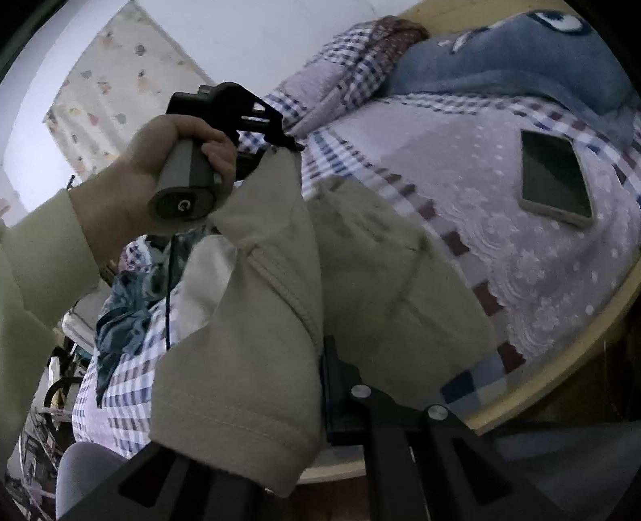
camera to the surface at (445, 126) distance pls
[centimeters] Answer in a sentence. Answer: The range from the camera to the surface at (445, 126) is 37.4 centimeters.
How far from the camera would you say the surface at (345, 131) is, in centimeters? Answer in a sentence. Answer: The camera is separated from the surface at (345, 131) by 64.0 centimeters.
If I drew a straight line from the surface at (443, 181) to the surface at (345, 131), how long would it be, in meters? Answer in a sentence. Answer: The 3D distance between the surface at (443, 181) and the surface at (345, 131) comes to 0.506 meters.
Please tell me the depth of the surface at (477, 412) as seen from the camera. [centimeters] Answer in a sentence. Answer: The estimated depth of the surface at (477, 412) from the camera is 9.9 centimeters.
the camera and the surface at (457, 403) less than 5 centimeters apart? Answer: No
